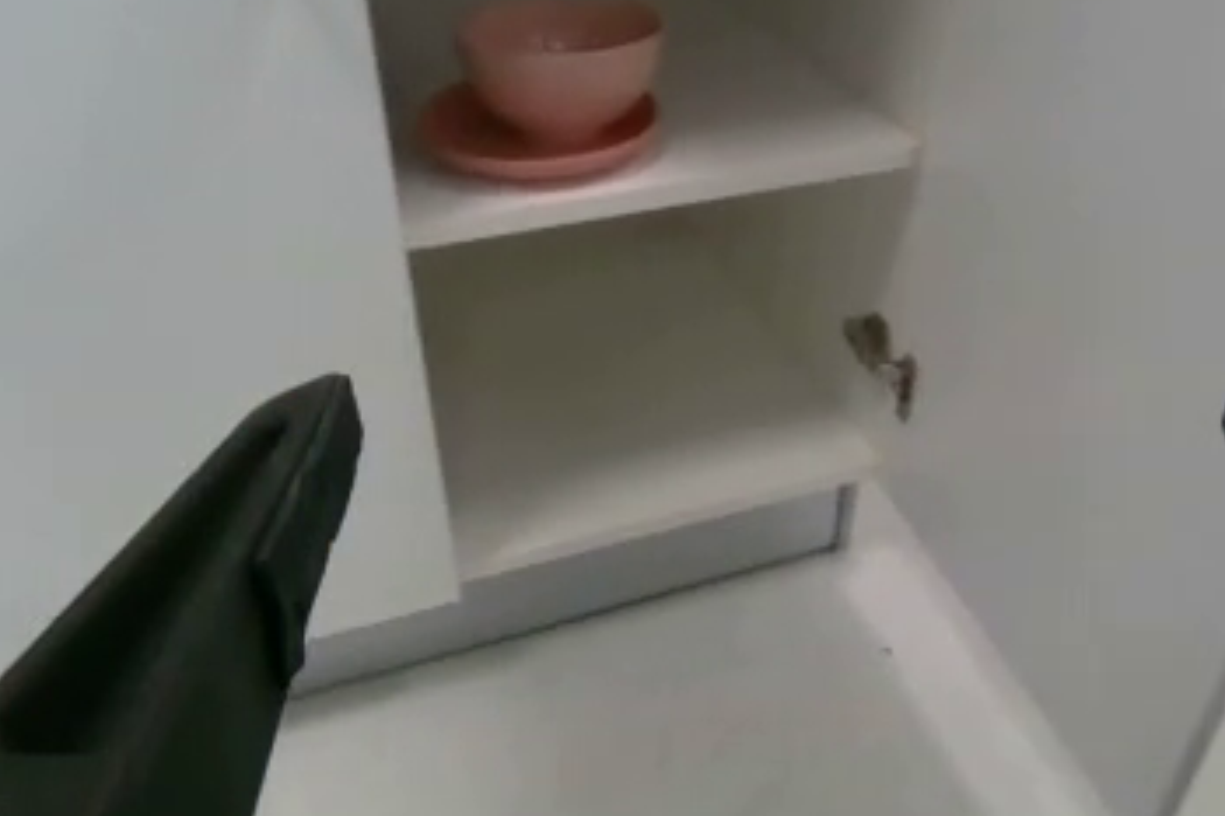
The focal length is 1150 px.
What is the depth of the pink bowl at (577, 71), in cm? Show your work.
Physical size ≈ 12.2 cm
Edges: (467, 71), (652, 71)
Size in pixels = 652 - 467 = 185 px
Distance from the camera = focal length · physical size / size in pixels = 1150 · 12.2 / 185 = 75.8 cm
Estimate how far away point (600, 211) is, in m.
0.749
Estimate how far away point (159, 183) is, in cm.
61.0
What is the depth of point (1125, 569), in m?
0.775
